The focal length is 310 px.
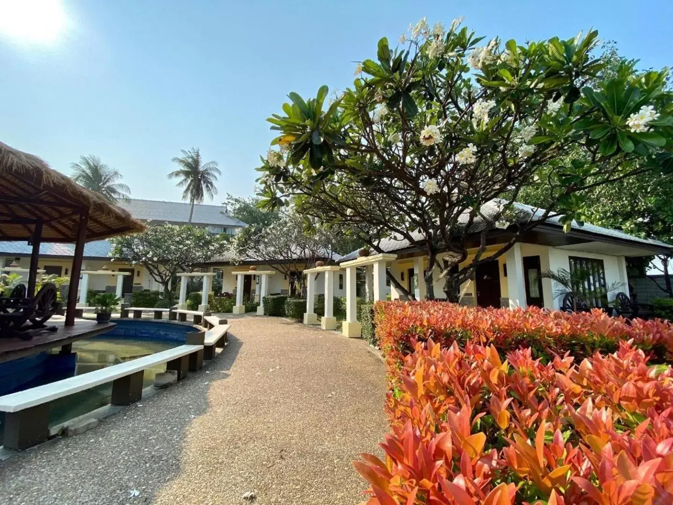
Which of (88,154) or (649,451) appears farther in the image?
(88,154)

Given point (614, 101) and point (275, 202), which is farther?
point (275, 202)

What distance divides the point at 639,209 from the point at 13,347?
18.6 metres

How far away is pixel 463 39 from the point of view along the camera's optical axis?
14.1ft

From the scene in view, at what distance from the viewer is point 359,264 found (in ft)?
30.2

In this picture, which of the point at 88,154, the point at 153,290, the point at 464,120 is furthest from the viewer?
the point at 88,154

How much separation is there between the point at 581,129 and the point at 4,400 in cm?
642

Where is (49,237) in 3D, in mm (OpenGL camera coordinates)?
(-8782, 451, -9375)

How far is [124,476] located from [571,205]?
655 centimetres

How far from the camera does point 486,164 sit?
6336 millimetres

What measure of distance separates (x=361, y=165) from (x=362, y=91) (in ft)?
3.42

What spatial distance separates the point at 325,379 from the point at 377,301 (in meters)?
2.88

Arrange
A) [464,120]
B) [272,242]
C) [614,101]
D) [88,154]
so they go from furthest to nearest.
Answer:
1. [88,154]
2. [272,242]
3. [464,120]
4. [614,101]

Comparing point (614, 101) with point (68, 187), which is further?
point (68, 187)

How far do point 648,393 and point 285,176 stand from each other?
17.7ft

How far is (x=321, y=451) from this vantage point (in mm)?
2830

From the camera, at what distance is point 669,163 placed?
3.87 meters

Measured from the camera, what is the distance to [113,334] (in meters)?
11.5

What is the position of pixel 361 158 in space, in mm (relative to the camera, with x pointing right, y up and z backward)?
(418, 1537, -5020)

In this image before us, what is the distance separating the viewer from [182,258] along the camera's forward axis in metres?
19.7

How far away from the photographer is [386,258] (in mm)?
8102

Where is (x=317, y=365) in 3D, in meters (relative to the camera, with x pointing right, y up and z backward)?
(-0.36, -2.18, -5.89)

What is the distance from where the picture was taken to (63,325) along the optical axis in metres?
7.16
